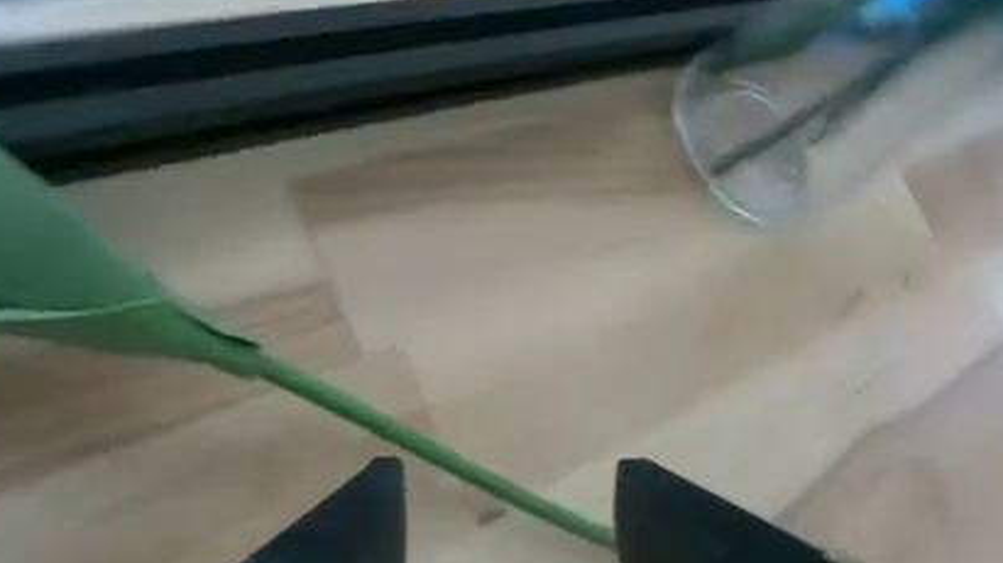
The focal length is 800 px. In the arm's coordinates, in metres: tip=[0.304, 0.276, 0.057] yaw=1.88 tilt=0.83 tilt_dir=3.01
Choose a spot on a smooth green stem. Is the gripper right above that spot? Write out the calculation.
Smooth green stem: pixel (307, 385)
Spot straight below the gripper: (371, 547)
Offset right in the image: about -0.016 m
Offset up in the image: about 0.031 m
Image right, in the arm's axes = (cos(yaw), sin(yaw)) = (cos(1.88), sin(1.88)) = (-0.304, 0.953)
Image up, in the arm's axes = (-sin(yaw), cos(yaw)) = (-0.953, -0.304)
Move = offset right * image right + offset up * image up = -0.016 * (-0.304, 0.953) + 0.031 * (-0.953, -0.304) = (-0.025, -0.025) m
Goal = tip + move = (0.304, 0.276) + (-0.025, -0.025) = (0.279, 0.251) m
Length of the move = sqrt((-0.025)^2 + (-0.025)^2) = 0.035 m
Lined up (within 0.02 m)? 0.035 >= 0.02, so no
